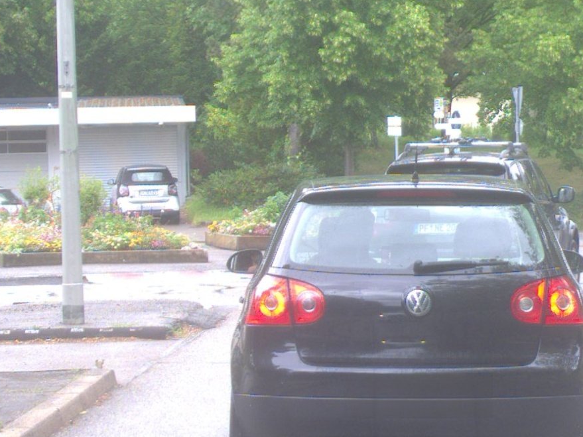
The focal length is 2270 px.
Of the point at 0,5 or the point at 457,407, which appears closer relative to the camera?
the point at 457,407

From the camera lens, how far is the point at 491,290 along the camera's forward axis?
9.84m

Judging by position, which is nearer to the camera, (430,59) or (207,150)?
(430,59)

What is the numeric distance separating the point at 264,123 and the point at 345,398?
5906 centimetres

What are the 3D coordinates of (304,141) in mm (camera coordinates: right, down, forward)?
(380, -2283, 67673)

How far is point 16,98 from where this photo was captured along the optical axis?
72.9 meters

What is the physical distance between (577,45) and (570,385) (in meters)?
50.5

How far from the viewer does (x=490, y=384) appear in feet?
31.9

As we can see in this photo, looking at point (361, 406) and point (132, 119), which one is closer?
point (361, 406)

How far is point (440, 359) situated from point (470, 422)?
301 millimetres

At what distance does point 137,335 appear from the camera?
65.1ft

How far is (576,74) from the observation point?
60.0 meters

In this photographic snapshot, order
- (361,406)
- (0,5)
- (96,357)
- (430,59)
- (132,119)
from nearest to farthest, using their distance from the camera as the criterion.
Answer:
(361,406)
(96,357)
(430,59)
(132,119)
(0,5)

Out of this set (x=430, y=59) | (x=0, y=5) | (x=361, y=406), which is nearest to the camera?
(x=361, y=406)

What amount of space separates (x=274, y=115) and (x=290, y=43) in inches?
134

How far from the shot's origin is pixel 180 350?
18.8 m

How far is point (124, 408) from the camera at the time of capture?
14205 millimetres

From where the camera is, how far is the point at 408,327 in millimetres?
9819

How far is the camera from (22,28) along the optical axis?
7912 cm

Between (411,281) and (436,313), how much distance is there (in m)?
0.18

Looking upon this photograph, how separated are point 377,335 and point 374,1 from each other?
157ft

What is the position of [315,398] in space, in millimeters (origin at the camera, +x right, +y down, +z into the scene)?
(106, 780, 9924)

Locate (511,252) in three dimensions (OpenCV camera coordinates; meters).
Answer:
(0.99, 0.16, 10.23)
